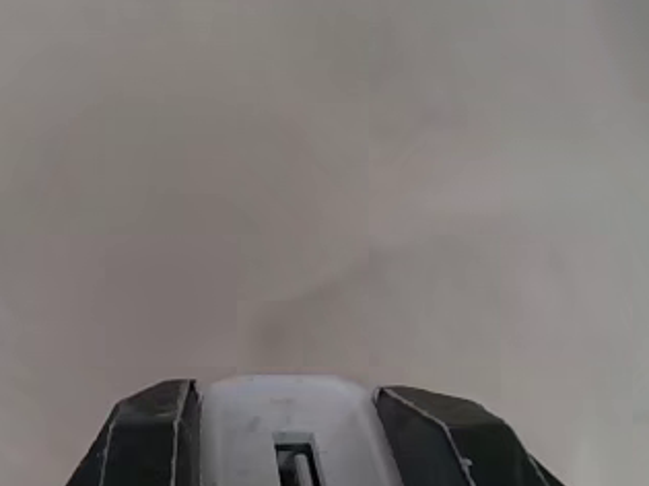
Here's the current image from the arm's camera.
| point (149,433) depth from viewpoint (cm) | 7.7 |
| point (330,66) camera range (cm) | 11.1 |
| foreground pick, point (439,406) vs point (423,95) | point (439,406) |
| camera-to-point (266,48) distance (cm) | 10.9 |
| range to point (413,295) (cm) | 12.2 |
